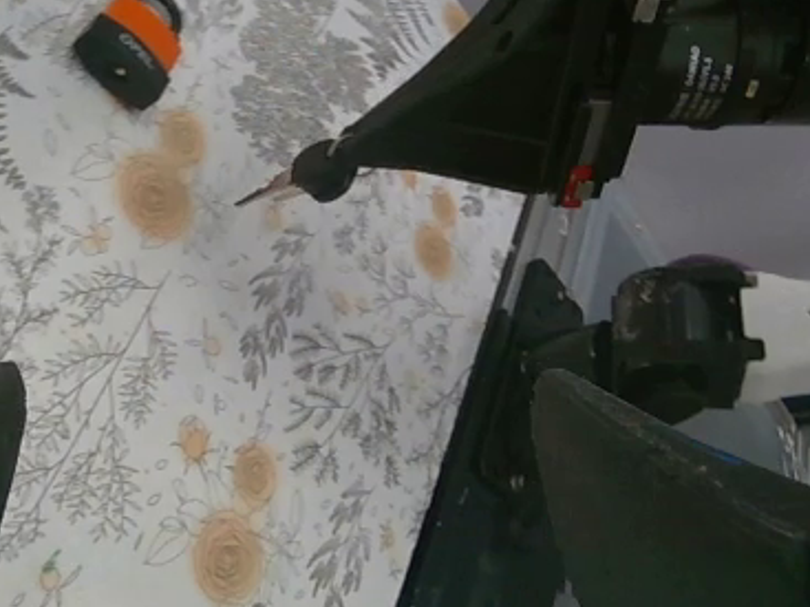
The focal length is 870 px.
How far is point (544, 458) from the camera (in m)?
0.142
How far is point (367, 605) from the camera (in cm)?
43.9
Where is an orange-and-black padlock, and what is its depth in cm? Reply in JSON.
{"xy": [131, 49], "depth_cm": 39.9}
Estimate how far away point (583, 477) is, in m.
0.123
